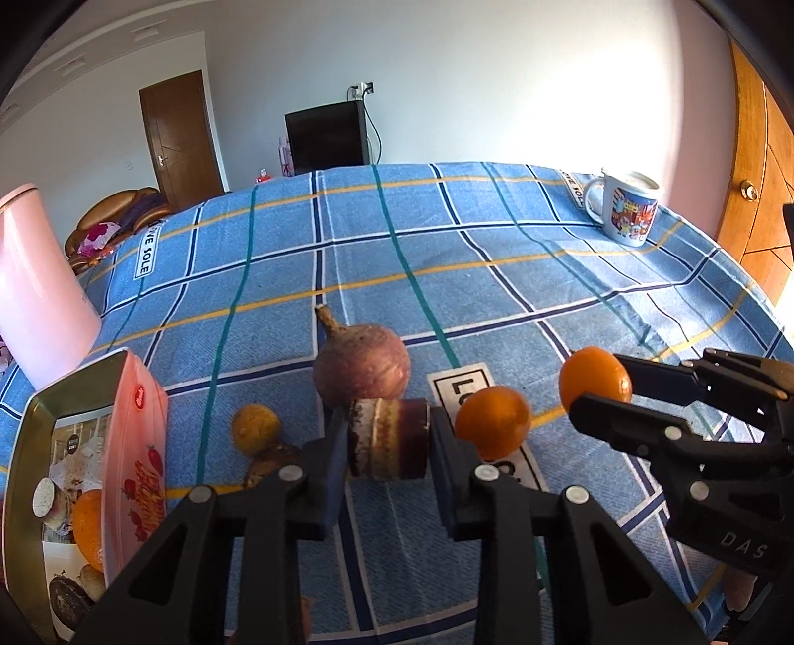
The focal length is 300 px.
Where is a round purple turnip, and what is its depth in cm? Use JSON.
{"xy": [362, 361], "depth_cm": 13.5}
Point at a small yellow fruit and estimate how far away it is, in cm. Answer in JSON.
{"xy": [254, 424], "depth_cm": 13.3}
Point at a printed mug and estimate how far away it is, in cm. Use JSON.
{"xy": [629, 220], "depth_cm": 29.1}
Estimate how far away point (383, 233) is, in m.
0.312
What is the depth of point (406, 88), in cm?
110.7
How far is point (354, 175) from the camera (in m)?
0.339
